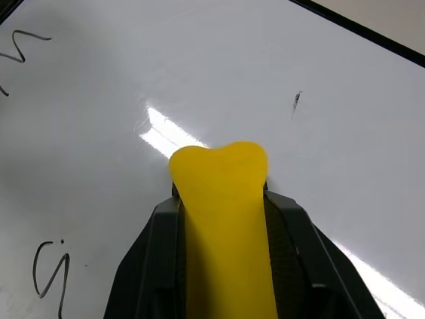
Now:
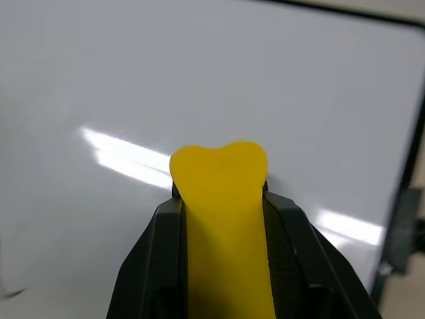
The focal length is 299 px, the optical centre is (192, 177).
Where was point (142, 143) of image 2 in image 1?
hidden
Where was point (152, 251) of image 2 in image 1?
on the gripper
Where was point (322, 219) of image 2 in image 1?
out of view
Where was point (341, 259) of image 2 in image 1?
on the gripper
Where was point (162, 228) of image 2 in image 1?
on the gripper
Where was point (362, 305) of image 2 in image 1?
on the gripper
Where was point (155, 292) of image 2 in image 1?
on the gripper
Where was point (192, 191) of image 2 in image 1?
moved
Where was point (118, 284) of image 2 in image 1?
on the gripper
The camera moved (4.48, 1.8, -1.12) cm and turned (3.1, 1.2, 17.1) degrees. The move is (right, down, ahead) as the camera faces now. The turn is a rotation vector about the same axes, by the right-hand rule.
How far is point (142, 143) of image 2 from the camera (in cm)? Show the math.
Same point in image 1: hidden, so can't triangulate
Estimated depth ≈ 13.3 cm
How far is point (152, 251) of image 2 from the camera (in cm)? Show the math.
Same point in image 1: it moves with the camera, so can't triangulate
Estimated depth ≈ 6.8 cm
